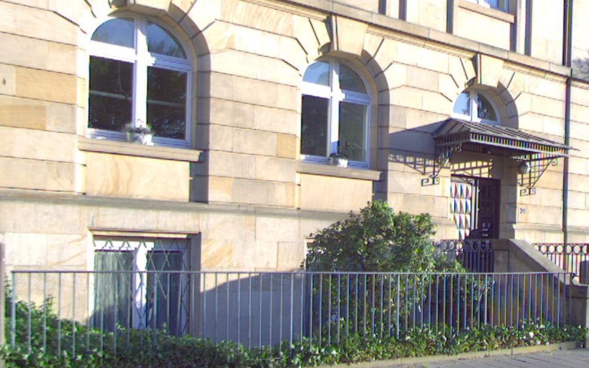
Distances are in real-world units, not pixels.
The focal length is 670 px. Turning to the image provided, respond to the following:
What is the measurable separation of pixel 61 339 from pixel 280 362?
7.14 ft

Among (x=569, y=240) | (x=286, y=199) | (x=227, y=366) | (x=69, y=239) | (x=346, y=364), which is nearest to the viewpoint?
(x=227, y=366)

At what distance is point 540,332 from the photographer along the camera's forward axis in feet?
30.0

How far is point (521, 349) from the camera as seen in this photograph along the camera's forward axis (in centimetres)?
887

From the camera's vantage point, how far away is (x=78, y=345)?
6266 millimetres

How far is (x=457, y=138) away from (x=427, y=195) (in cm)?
121

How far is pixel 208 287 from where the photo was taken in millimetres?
10543

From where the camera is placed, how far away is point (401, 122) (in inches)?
505

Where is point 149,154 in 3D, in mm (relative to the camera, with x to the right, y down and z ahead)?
(-2147, -408, 10464)

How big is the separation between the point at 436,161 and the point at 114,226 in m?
6.36

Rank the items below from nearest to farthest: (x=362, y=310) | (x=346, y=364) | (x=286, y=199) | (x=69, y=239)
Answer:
(x=346, y=364) → (x=362, y=310) → (x=69, y=239) → (x=286, y=199)

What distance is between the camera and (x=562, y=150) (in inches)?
596

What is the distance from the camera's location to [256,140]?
11275mm

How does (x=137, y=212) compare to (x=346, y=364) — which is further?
(x=137, y=212)

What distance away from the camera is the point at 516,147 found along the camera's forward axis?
14.4 m

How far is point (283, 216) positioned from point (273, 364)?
4.51 metres

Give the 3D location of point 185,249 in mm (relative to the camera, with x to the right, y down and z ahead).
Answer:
(-1698, 1008, 10765)

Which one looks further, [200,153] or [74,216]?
[200,153]

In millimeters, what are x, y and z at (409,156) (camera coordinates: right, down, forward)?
(2209, -503, 12847)

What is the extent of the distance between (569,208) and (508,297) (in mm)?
5095

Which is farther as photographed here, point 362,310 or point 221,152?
point 221,152

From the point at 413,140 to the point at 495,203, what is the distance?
2.90m

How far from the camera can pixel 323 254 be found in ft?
28.0
